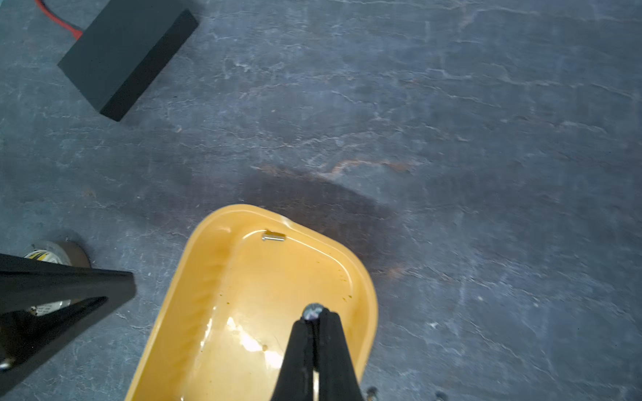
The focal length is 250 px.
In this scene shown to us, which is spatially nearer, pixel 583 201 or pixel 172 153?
pixel 583 201

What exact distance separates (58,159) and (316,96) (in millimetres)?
347

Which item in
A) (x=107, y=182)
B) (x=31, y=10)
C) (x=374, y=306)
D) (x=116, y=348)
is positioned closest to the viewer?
(x=374, y=306)

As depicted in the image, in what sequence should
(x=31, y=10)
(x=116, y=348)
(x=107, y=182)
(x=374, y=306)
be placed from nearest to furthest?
(x=374, y=306) → (x=116, y=348) → (x=107, y=182) → (x=31, y=10)

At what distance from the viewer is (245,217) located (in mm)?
230

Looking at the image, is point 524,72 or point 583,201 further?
point 524,72

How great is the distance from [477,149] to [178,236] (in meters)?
0.33

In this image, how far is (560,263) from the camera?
228 mm

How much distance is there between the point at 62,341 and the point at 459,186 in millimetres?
327

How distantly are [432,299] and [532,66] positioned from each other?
0.24 meters

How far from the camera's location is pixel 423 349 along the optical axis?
23.2 centimetres

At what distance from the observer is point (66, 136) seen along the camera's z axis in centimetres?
31.4

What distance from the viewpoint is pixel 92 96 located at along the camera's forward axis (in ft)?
0.94

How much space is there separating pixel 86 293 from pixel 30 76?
39.2 cm

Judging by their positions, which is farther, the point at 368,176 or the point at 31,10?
the point at 31,10

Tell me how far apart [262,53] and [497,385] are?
1.302 ft

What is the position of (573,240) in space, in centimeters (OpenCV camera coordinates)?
(23.0, 3.4, 23.0)

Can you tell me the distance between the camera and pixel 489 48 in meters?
0.26

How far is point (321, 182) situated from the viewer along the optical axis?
264mm

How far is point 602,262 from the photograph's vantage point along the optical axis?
0.737ft

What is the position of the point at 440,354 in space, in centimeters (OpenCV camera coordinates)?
(10.9, 13.3, 23.0)

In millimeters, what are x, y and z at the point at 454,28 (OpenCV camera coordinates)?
(145, -174, 268)

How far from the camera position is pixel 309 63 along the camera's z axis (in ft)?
0.93
